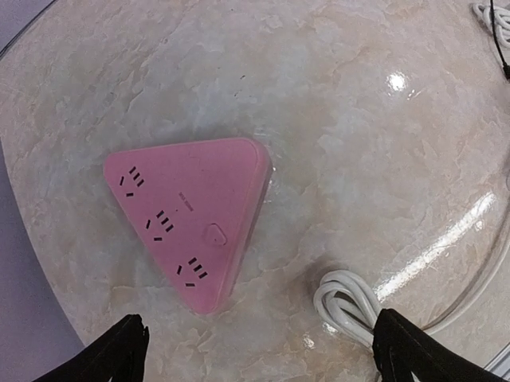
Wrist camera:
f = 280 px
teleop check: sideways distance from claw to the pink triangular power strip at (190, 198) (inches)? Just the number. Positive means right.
-1.8
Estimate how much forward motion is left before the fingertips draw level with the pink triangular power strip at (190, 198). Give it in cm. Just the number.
10.9
